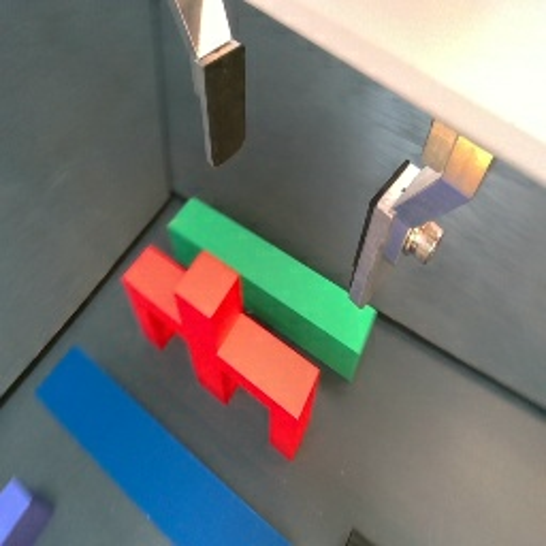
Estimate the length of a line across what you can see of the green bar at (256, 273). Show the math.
Actual span ≈ 19.8 cm
Opposite edges: (174, 218), (363, 345)
Span in pixels = √((363 - 174)² + (345 - 218)²) = 228 px
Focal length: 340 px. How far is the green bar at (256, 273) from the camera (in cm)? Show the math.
Depth = focal length · actual span / span in pixels = 340 · 19.8 / 228 = 29.5 cm
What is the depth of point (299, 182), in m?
0.336
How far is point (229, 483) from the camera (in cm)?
25.0
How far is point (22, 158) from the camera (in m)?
0.291
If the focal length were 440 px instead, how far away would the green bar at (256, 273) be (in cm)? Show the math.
Depth = focal length · actual span / span in pixels = 440 · 19.8 / 228 = 38.2 cm
